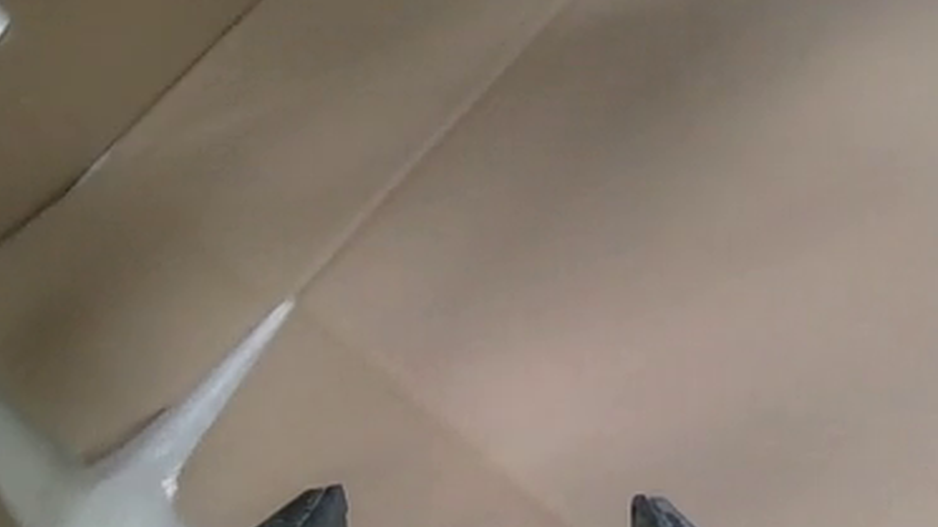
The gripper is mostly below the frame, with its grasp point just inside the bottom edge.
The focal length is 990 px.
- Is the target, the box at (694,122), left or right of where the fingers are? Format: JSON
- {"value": "right"}
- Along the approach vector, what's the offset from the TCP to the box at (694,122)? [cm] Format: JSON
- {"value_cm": 14.0}
